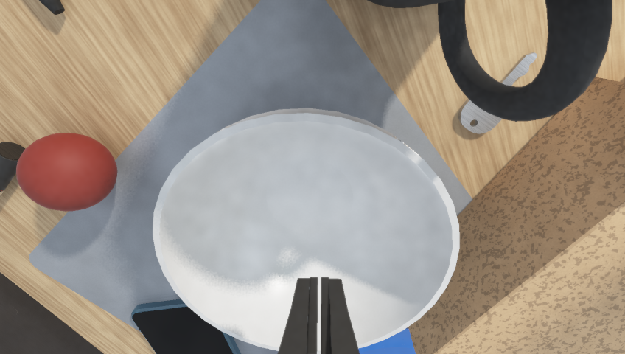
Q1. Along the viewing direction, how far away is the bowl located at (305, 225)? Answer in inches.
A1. 7.8 inches.

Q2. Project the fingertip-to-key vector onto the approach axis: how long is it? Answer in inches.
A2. 3.7 inches.

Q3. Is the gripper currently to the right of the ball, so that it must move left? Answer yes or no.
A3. Yes.

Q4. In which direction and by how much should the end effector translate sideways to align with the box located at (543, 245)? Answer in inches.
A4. 3.9 inches right.

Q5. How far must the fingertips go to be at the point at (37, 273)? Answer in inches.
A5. 10.2 inches.

